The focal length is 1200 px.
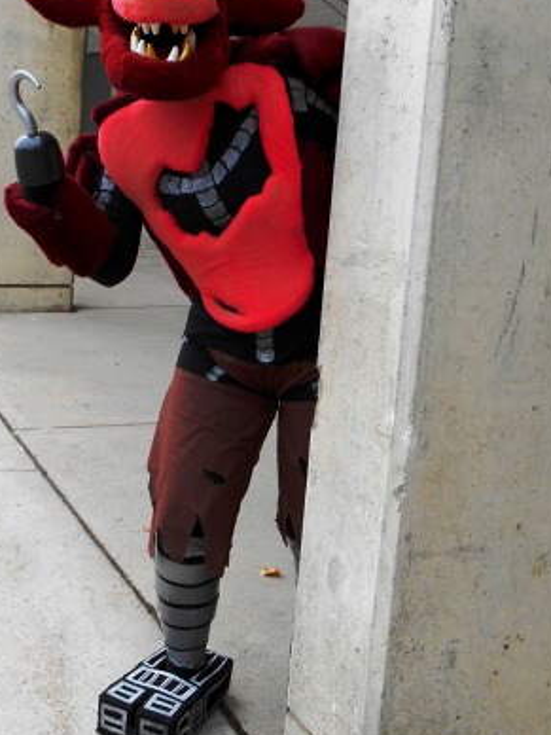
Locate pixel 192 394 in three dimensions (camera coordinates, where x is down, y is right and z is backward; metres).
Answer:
(0.06, -0.19, -2.72)

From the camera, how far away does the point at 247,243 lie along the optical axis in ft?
8.34

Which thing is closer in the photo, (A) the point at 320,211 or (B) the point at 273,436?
(A) the point at 320,211

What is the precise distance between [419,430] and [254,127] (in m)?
0.79

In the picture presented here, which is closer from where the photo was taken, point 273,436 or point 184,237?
point 184,237

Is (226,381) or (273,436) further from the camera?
(273,436)

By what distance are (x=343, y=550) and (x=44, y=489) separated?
2.34m

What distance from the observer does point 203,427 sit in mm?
2697

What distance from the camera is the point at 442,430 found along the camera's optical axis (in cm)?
217

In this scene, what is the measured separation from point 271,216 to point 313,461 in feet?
1.70

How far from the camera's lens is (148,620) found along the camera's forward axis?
3.40m

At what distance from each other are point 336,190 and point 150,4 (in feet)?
1.69

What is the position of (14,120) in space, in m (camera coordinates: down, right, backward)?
(-1.60, -1.69, -7.64)

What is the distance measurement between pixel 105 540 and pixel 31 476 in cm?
75

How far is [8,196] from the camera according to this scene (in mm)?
2665

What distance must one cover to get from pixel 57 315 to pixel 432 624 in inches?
236

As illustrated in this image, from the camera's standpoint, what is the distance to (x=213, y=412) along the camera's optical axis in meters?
2.70

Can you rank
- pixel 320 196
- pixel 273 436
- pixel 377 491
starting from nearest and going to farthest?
pixel 377 491, pixel 320 196, pixel 273 436

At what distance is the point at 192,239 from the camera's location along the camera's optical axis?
2577 millimetres

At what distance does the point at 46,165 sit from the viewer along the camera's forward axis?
8.24ft

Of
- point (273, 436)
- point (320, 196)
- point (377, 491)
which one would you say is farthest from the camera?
point (273, 436)

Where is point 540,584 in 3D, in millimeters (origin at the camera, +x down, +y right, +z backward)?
(409, 501, -2340)

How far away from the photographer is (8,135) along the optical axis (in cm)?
771
